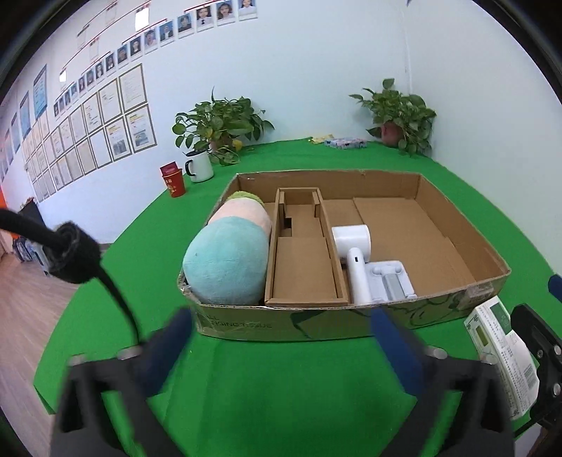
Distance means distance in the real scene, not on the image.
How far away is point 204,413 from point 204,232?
199 mm

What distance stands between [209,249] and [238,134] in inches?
31.87

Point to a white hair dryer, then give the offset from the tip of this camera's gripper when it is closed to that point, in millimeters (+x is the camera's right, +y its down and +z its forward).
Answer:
(355, 253), offset (97, -21, 139)

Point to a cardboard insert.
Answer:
[302, 267]

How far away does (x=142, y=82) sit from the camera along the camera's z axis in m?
0.883

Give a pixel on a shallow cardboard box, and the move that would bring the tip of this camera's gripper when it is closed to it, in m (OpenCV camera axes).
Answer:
(457, 225), offset (0.310, -0.065, 0.156)

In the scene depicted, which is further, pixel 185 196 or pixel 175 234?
pixel 185 196

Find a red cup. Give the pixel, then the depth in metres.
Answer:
[174, 181], 0.604 metres

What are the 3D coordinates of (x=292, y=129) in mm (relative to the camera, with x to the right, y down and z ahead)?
(67, -634, 1097)

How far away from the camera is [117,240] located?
1.569 ft

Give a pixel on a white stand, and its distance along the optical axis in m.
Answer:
[390,278], 0.260 m

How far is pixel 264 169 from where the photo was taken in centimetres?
73.9

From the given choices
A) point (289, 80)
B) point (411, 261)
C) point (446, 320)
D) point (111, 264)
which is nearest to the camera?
point (446, 320)

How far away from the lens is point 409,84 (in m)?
0.813

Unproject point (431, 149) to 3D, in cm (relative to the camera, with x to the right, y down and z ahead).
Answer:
(74.4, -46.1, 80.1)

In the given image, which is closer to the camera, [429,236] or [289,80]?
[429,236]

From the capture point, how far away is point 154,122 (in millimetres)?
1070

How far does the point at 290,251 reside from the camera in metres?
0.283

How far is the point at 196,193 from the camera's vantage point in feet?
2.097

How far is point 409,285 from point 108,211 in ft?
7.121

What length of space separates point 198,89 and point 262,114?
0.421 metres

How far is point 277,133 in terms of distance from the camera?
1.115 meters

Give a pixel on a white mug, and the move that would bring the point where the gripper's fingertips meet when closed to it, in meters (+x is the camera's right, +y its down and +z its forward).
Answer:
(200, 165), offset (-0.278, -0.303, 0.555)
